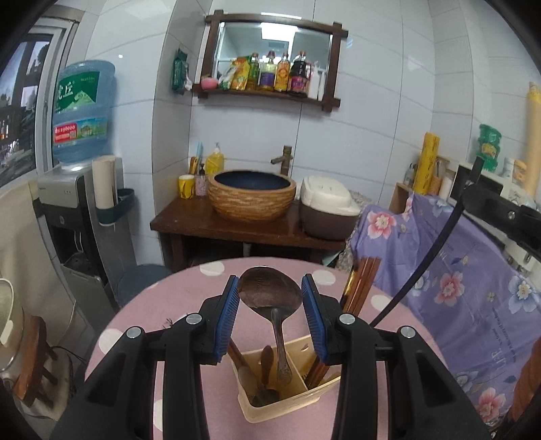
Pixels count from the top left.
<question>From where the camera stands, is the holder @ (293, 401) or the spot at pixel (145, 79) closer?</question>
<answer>holder @ (293, 401)</answer>
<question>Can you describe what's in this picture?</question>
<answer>A gripper with dark blue fingers is over a cream utensil holder on a pink patterned tablecloth, in a white-tiled room with a water dispenser, a wooden counter with a basin, and a mirrored shelf of bottles.</answer>
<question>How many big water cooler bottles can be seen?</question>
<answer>There is one big water bottle.</answer>
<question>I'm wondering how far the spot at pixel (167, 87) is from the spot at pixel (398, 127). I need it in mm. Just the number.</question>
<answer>1247</answer>
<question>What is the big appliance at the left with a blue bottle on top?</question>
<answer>A water dispenser</answer>
